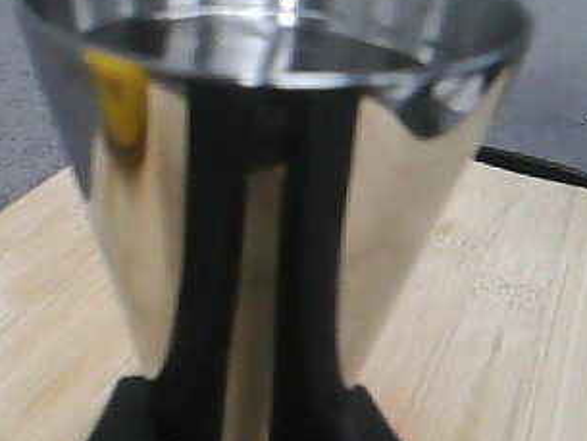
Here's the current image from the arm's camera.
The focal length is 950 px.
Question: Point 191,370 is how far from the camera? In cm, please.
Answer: roughly 8.8 cm

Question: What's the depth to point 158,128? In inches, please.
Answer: roughly 2.8 in

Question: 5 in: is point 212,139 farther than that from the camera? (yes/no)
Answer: no

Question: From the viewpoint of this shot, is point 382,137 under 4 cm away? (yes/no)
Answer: no

